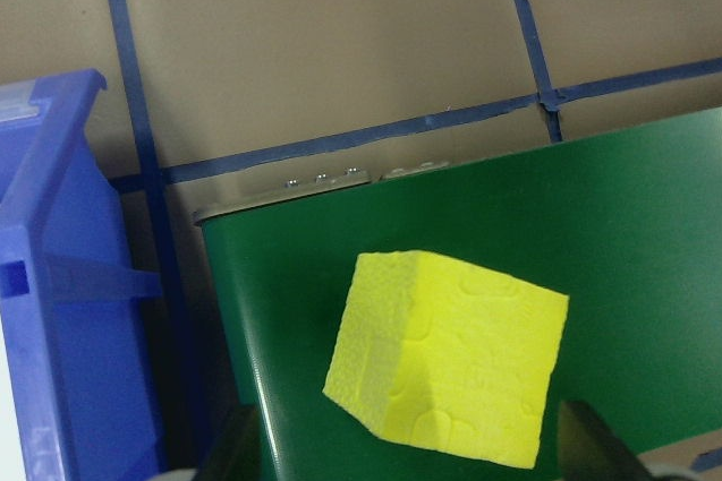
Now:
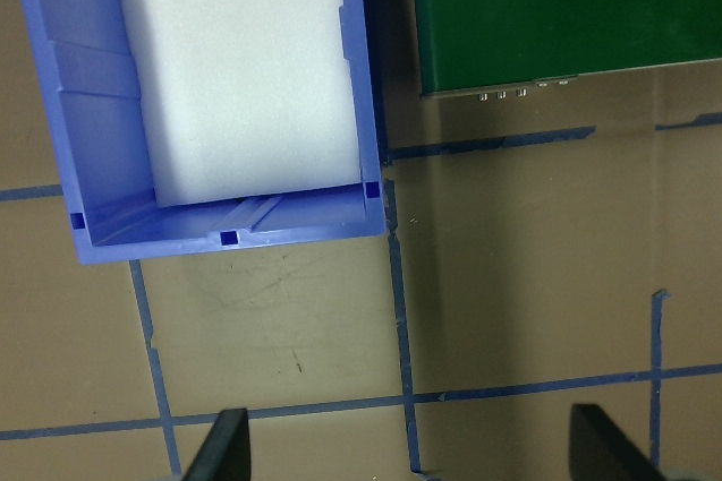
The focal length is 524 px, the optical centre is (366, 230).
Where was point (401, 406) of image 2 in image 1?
out of view
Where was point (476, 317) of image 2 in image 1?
out of view
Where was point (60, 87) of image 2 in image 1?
out of view
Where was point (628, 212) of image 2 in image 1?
out of view
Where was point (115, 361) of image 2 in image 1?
out of view
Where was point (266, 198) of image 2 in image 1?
out of view
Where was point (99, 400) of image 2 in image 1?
out of view
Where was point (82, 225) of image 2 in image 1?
out of view
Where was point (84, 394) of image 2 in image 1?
out of view
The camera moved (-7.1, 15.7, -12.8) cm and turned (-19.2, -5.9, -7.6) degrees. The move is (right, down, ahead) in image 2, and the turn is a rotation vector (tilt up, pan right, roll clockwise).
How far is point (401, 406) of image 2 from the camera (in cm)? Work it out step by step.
Same point in image 1: out of view, so can't triangulate
Depth ≈ 51.7 cm
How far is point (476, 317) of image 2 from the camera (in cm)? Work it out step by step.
Same point in image 1: out of view, so can't triangulate
Depth ≈ 49.5 cm
